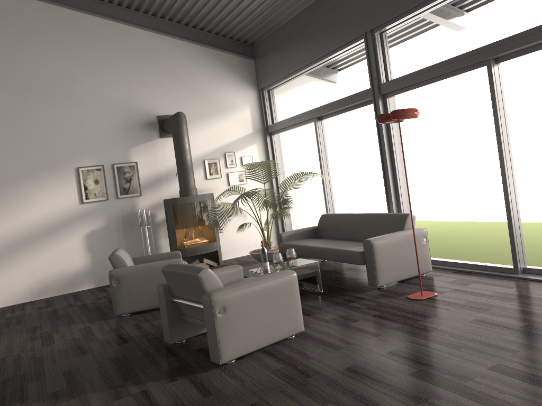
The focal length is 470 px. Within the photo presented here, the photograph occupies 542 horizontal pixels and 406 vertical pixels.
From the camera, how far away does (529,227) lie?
7567mm

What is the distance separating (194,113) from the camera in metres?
8.37

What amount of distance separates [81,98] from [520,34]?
6.19 m

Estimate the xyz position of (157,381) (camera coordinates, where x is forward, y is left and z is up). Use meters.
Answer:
(3.29, 0.79, -1.38)

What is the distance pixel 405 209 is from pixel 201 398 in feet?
13.4

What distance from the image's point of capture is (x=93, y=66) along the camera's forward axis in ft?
25.0

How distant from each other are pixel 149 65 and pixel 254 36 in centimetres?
196

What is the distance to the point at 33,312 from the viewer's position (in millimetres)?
6192

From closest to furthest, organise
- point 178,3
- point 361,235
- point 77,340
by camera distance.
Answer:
point 77,340 → point 361,235 → point 178,3

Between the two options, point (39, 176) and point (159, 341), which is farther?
point (39, 176)

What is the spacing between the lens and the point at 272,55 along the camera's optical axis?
27.4 ft

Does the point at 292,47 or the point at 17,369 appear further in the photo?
the point at 292,47

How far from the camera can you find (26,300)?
22.9ft

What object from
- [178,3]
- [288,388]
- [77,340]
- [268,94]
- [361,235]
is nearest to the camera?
[288,388]

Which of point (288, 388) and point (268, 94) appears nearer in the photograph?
point (288, 388)

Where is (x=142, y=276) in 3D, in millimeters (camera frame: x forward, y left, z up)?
(5299, 1450, -1033)

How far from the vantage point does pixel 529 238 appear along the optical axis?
6.64 metres

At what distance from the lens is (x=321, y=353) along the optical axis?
11.2ft

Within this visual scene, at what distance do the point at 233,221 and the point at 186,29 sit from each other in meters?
3.54

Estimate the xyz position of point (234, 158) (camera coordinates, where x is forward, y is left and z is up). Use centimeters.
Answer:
(866, 68, 48)

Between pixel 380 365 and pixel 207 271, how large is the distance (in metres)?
1.37

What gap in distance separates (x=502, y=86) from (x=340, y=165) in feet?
16.8

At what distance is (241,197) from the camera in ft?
23.1
